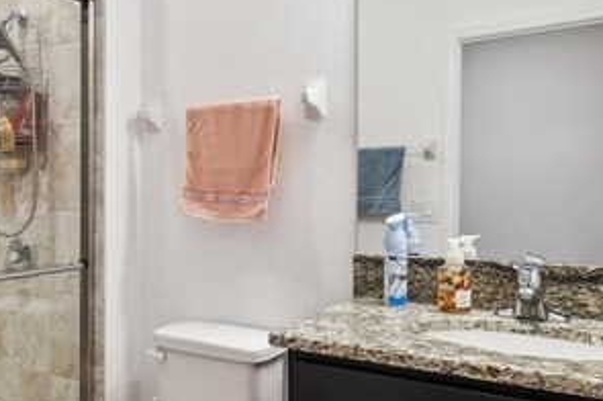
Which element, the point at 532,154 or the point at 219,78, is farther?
the point at 219,78

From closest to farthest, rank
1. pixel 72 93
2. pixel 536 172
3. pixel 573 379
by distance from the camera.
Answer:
pixel 573 379
pixel 536 172
pixel 72 93

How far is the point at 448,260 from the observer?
1630 millimetres

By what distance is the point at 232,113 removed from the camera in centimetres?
189

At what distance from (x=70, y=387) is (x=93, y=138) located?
0.85m

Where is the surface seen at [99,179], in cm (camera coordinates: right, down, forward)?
(-69, -7, 199)

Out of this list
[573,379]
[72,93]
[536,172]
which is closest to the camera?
[573,379]

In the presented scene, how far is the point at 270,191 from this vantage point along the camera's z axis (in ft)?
6.20

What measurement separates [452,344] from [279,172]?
0.81 meters

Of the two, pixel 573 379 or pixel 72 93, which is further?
pixel 72 93

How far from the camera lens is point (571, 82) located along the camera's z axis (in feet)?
5.31

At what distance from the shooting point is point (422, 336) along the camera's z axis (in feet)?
4.50

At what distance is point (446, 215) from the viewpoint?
68.2 inches

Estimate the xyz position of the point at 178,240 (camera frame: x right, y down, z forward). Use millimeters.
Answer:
(-426, 136, 2062)

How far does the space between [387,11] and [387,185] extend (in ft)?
1.58

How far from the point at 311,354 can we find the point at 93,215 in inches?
41.9

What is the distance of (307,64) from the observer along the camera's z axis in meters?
1.86

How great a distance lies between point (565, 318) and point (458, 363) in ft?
1.69

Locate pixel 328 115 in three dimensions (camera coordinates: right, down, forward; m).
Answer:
(0.07, -0.25, 1.84)

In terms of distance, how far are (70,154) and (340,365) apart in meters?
1.20

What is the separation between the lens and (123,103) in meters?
2.03

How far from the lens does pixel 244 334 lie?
72.7 inches
